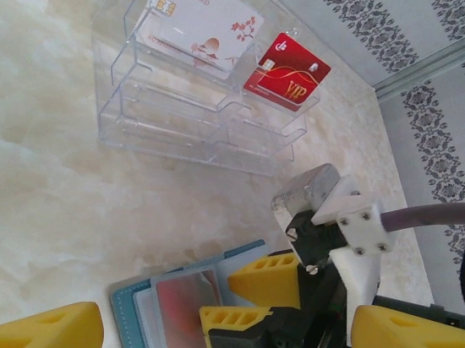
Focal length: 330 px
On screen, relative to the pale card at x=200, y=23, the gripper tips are lower.
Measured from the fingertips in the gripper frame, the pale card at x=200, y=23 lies 2 cm left, 8 cm up and 19 cm forward.
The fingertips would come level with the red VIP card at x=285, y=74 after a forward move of 25 cm.
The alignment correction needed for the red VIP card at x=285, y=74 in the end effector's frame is 5 cm right and 4 cm up.
